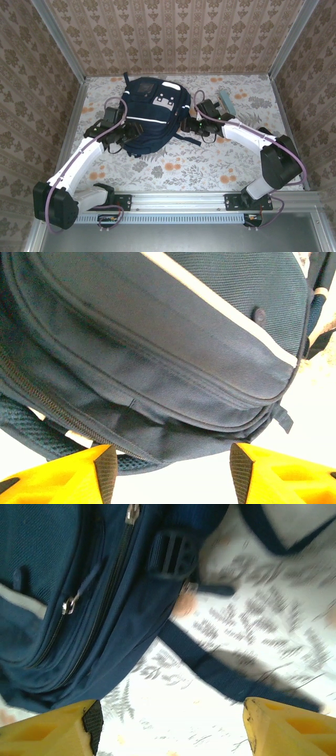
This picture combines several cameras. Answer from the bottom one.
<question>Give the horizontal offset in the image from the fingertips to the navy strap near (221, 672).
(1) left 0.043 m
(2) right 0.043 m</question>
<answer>(2) right 0.043 m</answer>
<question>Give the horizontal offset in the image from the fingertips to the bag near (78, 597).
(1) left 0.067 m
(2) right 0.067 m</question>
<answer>(1) left 0.067 m</answer>
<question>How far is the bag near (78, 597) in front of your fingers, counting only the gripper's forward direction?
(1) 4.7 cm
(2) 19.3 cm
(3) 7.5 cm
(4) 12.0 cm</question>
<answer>(3) 7.5 cm</answer>
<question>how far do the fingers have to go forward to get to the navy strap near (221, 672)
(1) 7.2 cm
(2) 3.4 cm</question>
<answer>(1) 7.2 cm</answer>
